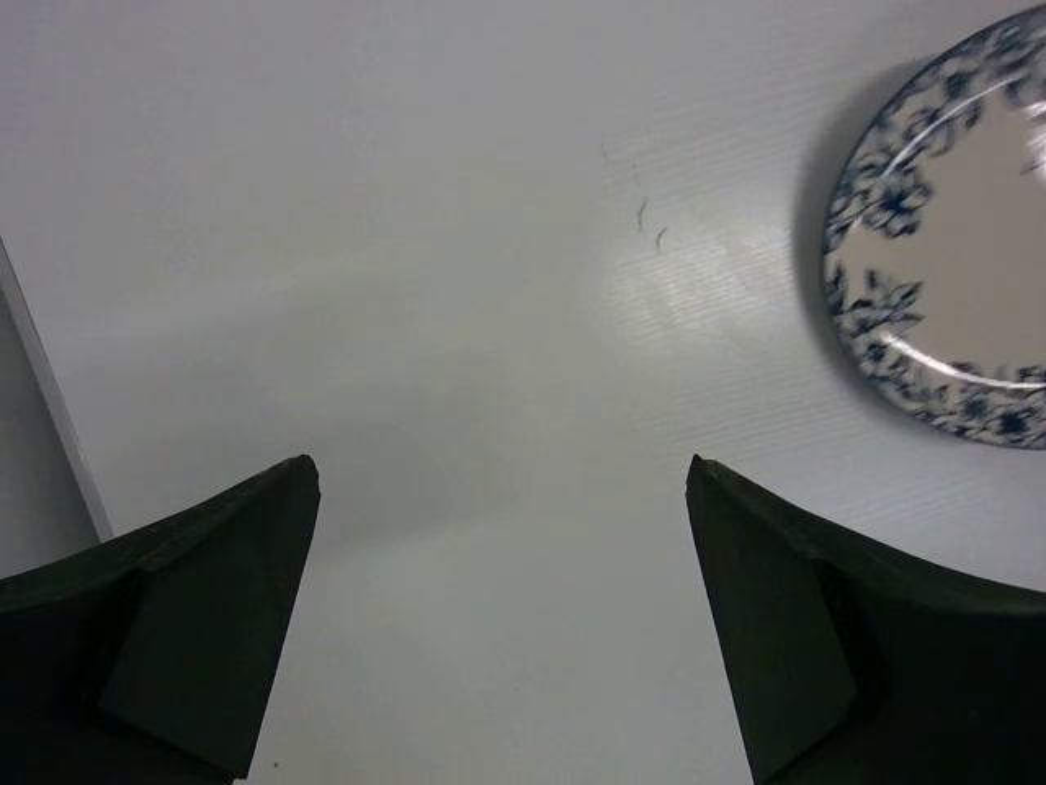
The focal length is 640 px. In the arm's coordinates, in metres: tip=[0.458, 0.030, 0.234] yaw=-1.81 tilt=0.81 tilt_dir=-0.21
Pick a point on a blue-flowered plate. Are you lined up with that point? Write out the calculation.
Blue-flowered plate: at (935, 228)
Going straight down, the gripper lands at: (527, 401)
Gap right in the picture ≈ 0.227 m
Gap up in the picture ≈ 0.094 m
Picture right, in the arm's axes = (cos(yaw), sin(yaw)) = (cos(-1.81), sin(-1.81)) = (-0.237, -0.972)
Picture up, in the arm's axes = (-sin(yaw), cos(yaw)) = (0.972, -0.237)
Move = gap right × picture right + gap up × picture up = 0.227 × (-0.237, -0.972) + 0.094 × (0.972, -0.237) = (0.038, -0.243) m
Target = tip + move = (0.458, 0.030) + (0.038, -0.243) = (0.496, -0.213) m
Distance to move = √(0.038² + (-0.243)²) = 0.246 m
Lined up (within 0.02 m)? 0.246 ≥ 0.02, so no
